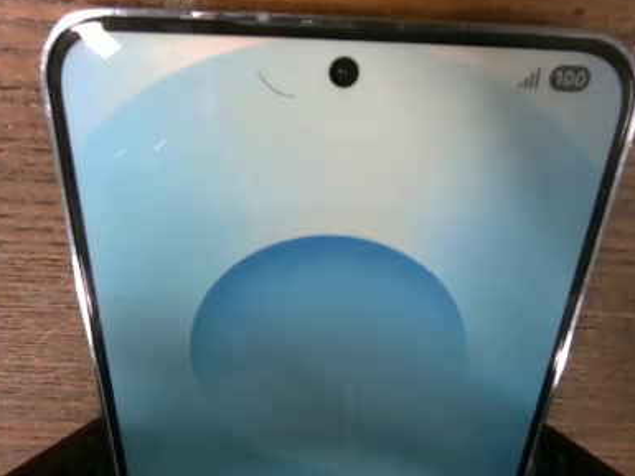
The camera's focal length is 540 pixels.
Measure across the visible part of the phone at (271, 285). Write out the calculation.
Physical size: about 6.9 cm
Edge pixels: (76, 280), (580, 293)
Size in pixels = sqrt((580 - 76)^2 + (293 - 280)^2) = 504 px
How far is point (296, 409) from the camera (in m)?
0.081
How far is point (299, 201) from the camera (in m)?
0.067
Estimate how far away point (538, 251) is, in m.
0.070
